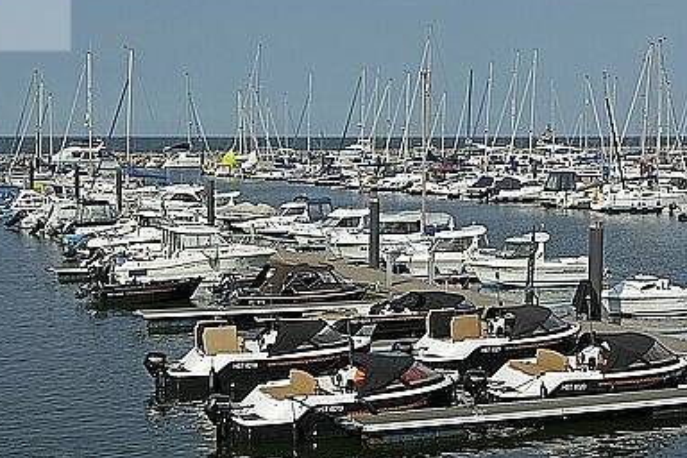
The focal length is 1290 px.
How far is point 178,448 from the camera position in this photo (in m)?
25.9

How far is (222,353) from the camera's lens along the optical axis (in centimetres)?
3062

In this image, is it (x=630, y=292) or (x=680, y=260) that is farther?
(x=680, y=260)

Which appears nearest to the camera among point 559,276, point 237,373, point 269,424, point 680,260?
point 269,424

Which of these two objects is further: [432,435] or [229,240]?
[229,240]

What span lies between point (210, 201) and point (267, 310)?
2234 cm

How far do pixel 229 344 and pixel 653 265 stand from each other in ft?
120

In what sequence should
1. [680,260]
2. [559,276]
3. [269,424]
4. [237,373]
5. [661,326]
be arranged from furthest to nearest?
[680,260]
[559,276]
[661,326]
[237,373]
[269,424]

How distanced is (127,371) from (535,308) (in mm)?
10964

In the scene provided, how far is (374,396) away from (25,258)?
41.2 meters

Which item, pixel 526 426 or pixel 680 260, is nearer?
pixel 526 426

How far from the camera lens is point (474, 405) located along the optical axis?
26753 millimetres

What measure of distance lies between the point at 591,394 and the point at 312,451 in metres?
6.47

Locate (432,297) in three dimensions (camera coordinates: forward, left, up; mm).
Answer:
(38805, -2660, -2070)

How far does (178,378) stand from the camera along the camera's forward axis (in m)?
30.0

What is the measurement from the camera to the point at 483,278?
50.1 m

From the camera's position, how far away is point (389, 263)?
46024 mm

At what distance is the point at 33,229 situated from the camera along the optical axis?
77.9 m

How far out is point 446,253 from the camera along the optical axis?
5389cm

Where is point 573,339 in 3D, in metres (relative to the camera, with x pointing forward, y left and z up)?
(33.19, -5.91, -2.83)

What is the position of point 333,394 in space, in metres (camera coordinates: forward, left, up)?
(26.10, 0.20, -3.35)

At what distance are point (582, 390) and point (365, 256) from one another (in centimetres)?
3160

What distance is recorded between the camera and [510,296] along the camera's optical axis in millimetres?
47092
